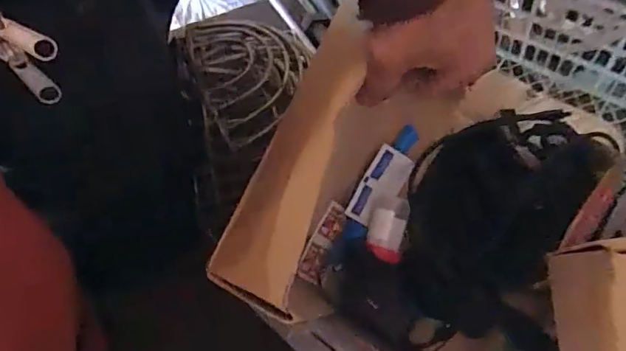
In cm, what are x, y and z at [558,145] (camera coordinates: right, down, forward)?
(25.0, -3.0, 49.2)

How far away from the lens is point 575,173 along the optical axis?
0.478 meters

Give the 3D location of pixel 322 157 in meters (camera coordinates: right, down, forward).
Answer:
(0.006, -0.012, 0.326)

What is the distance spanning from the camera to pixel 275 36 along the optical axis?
0.513 m

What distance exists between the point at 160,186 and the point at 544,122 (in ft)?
1.328

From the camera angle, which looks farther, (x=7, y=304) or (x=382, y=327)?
(x=382, y=327)

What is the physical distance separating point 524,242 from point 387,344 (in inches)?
6.62

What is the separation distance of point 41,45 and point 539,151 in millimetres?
451

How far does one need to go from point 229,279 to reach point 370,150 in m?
0.255

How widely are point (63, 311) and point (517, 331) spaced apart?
0.383 meters

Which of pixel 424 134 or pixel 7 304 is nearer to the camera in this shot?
pixel 7 304

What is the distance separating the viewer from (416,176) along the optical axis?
0.533 metres

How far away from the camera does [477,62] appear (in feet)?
0.934

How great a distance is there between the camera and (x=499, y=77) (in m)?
0.541

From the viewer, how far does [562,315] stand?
0.319 m

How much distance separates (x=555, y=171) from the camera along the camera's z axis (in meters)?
0.487

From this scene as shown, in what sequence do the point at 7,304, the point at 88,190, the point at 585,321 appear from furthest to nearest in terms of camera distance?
1. the point at 88,190
2. the point at 585,321
3. the point at 7,304

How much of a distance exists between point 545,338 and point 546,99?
0.872ft

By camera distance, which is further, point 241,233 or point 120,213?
point 120,213

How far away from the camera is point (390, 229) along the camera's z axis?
50.3cm

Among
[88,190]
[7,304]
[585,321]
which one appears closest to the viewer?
[7,304]

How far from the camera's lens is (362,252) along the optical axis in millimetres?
518

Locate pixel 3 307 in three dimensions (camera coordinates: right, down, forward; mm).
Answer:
(-153, 66, 239)
